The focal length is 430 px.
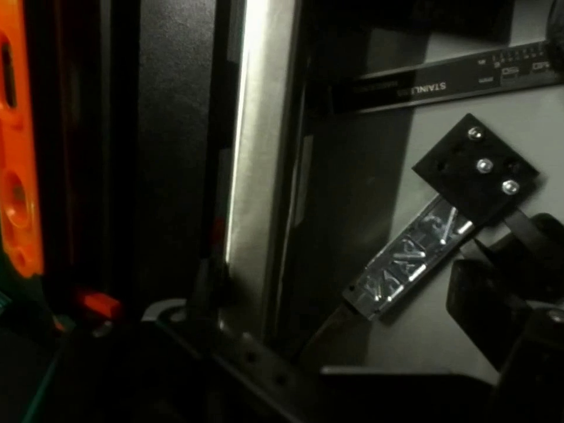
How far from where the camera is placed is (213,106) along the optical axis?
200mm

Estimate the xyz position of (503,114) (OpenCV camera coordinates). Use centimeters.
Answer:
(9.1, -4.0, 18.4)

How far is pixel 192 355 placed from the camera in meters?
0.097

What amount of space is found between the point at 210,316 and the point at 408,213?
0.117 m

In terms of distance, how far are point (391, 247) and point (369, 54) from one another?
0.287 ft

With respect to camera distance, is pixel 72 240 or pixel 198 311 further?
pixel 72 240

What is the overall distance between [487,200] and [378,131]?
0.179 ft

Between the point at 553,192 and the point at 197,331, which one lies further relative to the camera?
the point at 553,192

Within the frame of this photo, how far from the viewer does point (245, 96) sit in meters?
0.145

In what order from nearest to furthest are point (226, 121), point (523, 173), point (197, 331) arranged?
1. point (197, 331)
2. point (523, 173)
3. point (226, 121)

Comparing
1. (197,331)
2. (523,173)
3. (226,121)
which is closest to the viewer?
(197,331)

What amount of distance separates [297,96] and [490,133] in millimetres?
84

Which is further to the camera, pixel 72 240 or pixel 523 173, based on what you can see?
pixel 72 240

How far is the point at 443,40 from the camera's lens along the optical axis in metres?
0.184

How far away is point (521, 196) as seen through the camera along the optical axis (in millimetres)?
187

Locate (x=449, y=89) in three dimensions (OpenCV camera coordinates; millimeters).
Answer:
(69, -51, 185)

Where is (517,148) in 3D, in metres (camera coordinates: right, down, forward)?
(0.097, -0.026, 0.185)

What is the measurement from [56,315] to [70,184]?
73mm

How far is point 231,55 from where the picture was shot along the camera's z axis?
19.7 cm

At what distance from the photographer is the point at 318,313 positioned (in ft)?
0.752

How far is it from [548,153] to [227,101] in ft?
0.452

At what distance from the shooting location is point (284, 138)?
0.146 metres

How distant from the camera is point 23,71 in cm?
16.8
